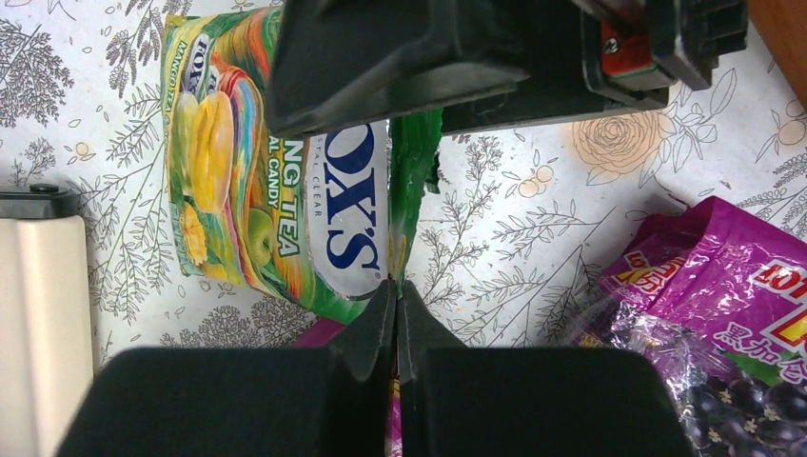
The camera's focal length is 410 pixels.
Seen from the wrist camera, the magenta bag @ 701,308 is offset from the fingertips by 12.1 centimeters right.
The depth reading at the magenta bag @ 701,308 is 16.2 centimeters.
